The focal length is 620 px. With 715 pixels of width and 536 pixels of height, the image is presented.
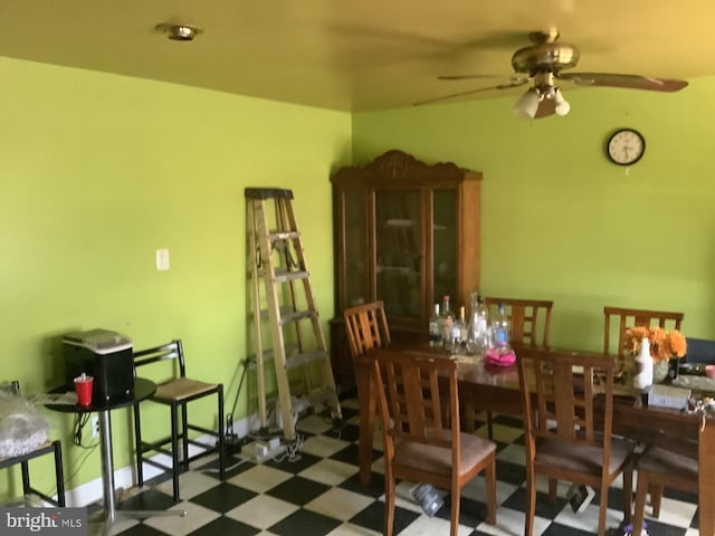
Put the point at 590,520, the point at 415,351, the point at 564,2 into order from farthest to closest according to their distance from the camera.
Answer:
1. the point at 415,351
2. the point at 590,520
3. the point at 564,2

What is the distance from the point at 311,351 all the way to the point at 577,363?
2226mm

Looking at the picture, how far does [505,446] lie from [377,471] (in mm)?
868

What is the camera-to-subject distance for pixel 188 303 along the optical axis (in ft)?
12.0

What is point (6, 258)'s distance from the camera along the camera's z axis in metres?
2.83

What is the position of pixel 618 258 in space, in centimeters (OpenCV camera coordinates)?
(159, -6, 379)

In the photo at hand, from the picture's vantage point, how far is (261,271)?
4004 mm

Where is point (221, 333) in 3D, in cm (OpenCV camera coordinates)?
(-85, 41, 391)

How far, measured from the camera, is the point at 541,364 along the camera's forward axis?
2570 millimetres

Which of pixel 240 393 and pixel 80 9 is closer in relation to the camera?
pixel 80 9

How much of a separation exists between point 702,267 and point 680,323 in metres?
0.34

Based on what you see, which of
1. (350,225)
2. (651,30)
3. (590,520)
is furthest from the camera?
(350,225)

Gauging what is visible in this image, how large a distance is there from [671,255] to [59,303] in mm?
3346

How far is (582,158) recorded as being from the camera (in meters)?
3.88

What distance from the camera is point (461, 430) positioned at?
12.1 feet

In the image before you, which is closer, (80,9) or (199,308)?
(80,9)

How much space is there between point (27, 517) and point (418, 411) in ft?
5.38

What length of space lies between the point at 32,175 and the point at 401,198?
7.65 ft

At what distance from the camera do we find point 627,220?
375 cm

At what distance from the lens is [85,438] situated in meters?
3.19

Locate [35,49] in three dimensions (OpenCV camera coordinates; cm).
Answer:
(-138, -93, 266)

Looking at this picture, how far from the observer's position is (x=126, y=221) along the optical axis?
332 cm

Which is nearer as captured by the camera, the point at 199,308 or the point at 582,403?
the point at 582,403
